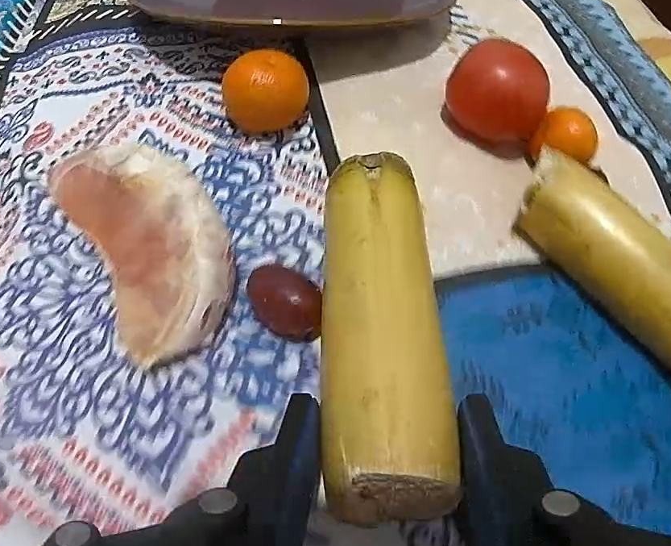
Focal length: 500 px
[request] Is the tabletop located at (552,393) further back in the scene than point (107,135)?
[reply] No.
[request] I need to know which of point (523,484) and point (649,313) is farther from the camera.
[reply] Point (649,313).
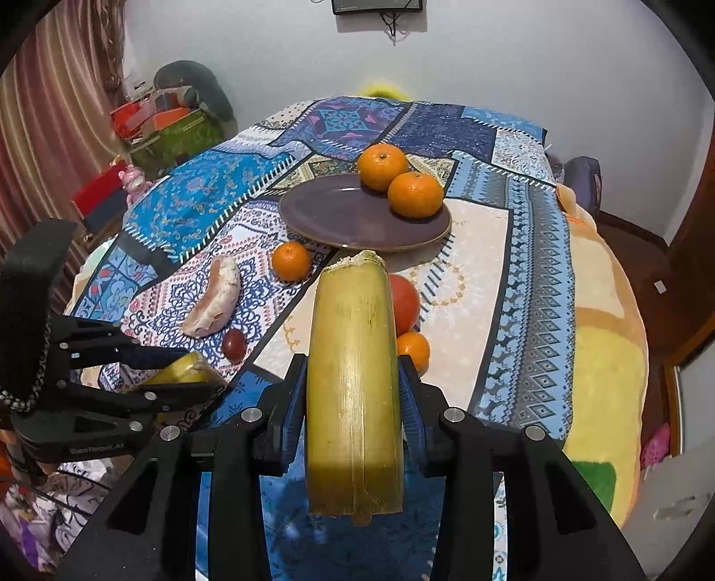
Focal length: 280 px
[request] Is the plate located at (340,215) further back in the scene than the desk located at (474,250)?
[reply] Yes.
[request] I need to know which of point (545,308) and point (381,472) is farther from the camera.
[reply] Point (545,308).
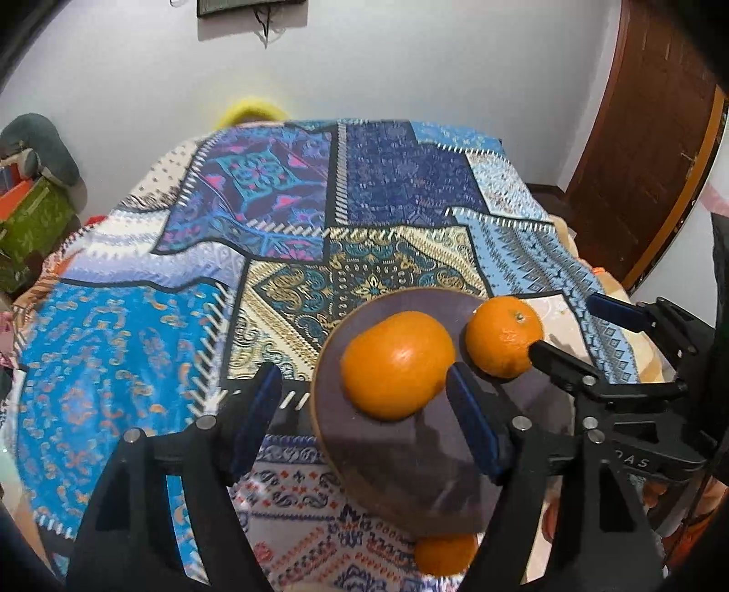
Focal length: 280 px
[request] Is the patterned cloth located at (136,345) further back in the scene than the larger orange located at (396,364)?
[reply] Yes.
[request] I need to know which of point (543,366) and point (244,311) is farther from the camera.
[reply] Point (244,311).
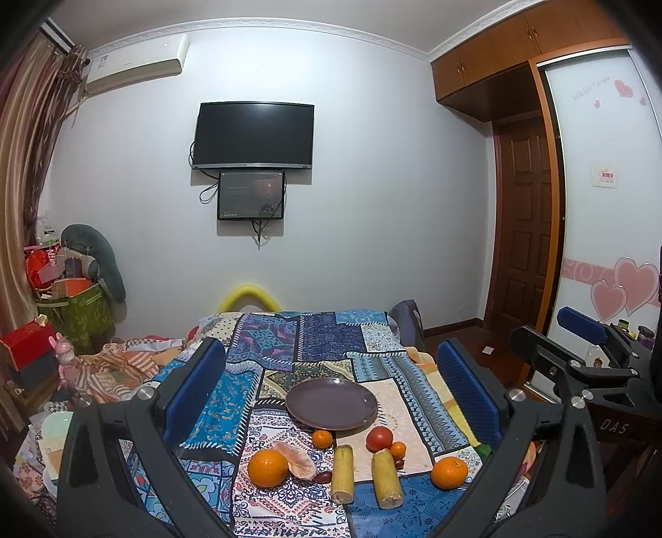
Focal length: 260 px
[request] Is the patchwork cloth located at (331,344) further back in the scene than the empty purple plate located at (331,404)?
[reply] Yes.
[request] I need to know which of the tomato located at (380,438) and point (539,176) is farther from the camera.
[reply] Point (539,176).
